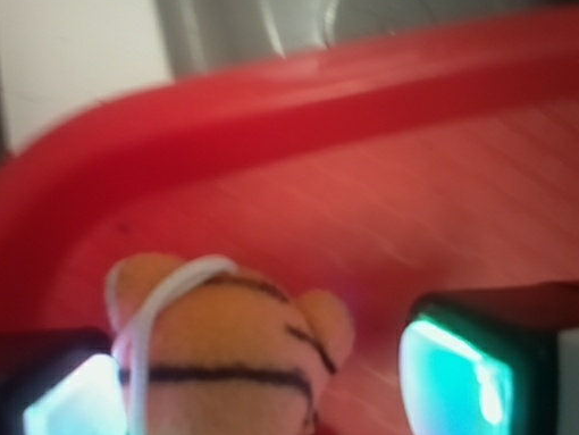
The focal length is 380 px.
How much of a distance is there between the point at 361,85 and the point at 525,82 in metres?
0.042

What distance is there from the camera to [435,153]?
90mm

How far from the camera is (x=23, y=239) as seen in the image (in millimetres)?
71

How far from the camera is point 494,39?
83 mm

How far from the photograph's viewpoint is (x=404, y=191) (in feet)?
0.290

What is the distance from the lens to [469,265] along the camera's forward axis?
0.088m

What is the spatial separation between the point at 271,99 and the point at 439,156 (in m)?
0.043

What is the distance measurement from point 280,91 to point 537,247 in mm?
71

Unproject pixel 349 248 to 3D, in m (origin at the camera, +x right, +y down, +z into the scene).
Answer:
(0.014, 0.007, 0.086)

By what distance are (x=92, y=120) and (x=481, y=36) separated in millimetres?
86

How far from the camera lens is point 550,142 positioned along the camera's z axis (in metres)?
0.093

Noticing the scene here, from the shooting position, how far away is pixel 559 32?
0.280ft

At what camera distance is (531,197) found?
0.091m

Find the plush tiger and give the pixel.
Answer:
[225, 375]

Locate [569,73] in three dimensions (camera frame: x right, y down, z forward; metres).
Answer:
(0.070, -0.036, 0.090)
